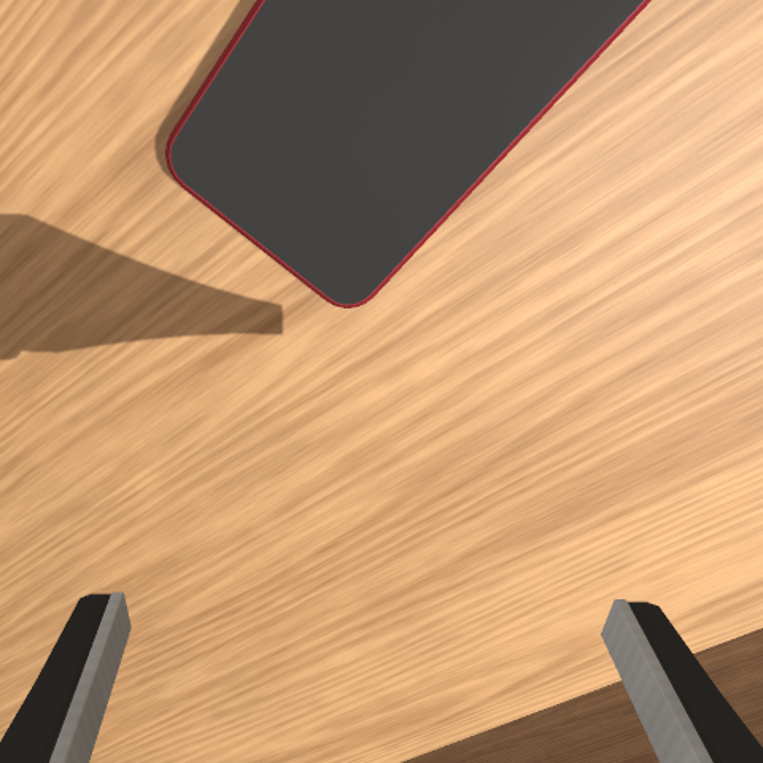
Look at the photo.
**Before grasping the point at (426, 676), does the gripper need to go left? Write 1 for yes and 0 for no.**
0

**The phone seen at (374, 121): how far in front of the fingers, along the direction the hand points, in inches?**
4.0 in

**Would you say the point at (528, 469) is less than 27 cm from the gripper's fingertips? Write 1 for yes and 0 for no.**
1

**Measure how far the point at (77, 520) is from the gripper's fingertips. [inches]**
6.9 in

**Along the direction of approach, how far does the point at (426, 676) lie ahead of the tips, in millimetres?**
104 mm

